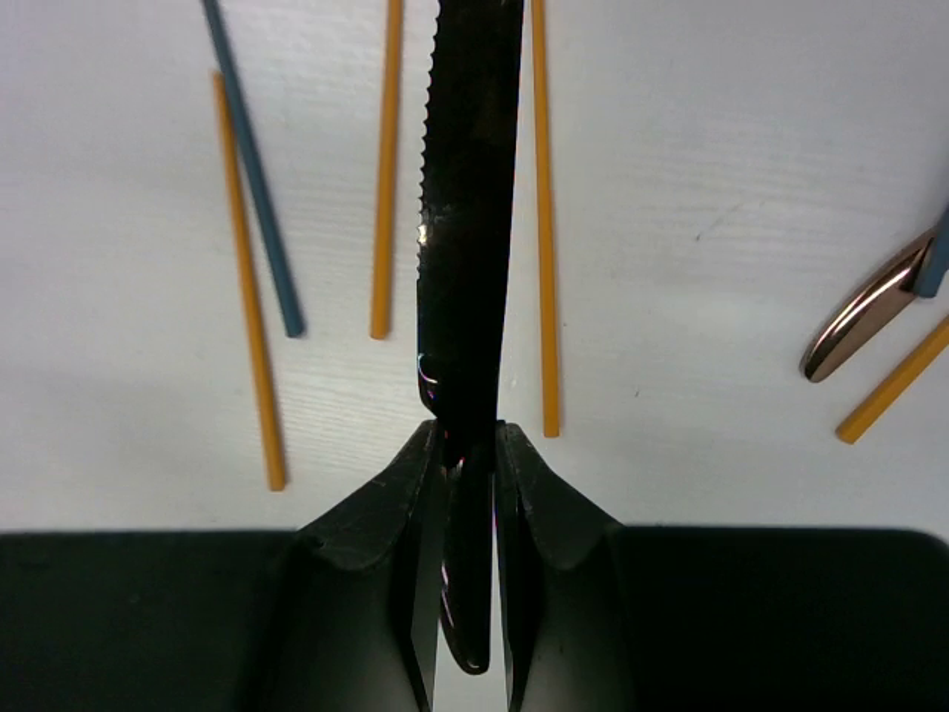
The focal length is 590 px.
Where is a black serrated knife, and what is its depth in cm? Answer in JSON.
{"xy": [476, 58], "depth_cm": 10.0}
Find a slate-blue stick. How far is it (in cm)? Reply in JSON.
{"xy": [288, 300], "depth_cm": 25.6}
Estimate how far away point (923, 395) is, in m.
0.23
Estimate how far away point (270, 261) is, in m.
0.25
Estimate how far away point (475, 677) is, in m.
0.30
